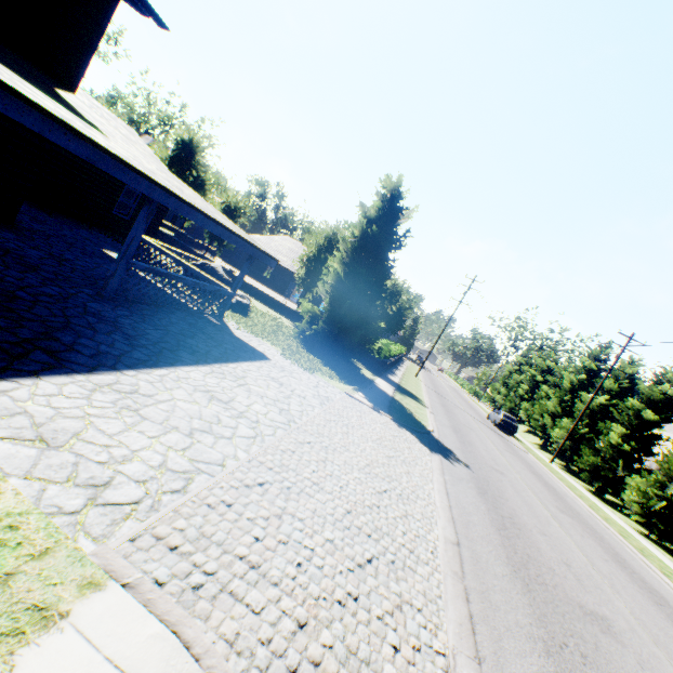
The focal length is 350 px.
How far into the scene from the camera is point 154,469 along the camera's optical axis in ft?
12.8

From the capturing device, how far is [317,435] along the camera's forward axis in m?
7.32

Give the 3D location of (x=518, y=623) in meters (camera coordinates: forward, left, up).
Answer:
(4.84, -2.54, -4.00)

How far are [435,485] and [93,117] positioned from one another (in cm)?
1190

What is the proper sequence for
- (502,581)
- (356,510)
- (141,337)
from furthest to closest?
1. (141,337)
2. (502,581)
3. (356,510)

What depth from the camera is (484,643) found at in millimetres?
4098

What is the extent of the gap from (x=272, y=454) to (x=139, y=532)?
8.53 ft

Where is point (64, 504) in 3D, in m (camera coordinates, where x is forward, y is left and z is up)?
(2.97, 2.31, -1.42)

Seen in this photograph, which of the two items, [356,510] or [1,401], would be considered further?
[356,510]

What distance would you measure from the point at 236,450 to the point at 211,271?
11720 millimetres

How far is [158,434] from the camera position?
4533mm

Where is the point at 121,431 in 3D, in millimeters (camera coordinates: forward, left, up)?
(4213, 2593, -1142)

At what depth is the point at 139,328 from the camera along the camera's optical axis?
7634 millimetres

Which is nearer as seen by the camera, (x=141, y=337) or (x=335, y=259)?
(x=141, y=337)

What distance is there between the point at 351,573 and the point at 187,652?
6.70ft

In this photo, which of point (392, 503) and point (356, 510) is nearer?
point (356, 510)

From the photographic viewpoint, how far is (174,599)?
105 inches

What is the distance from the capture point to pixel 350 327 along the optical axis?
17.9m

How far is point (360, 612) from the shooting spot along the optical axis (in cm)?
350

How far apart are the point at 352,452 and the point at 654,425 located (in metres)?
26.6

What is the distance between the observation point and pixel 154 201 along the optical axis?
26.0ft

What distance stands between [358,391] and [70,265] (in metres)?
9.88

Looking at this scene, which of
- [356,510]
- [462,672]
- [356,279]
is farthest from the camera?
[356,279]
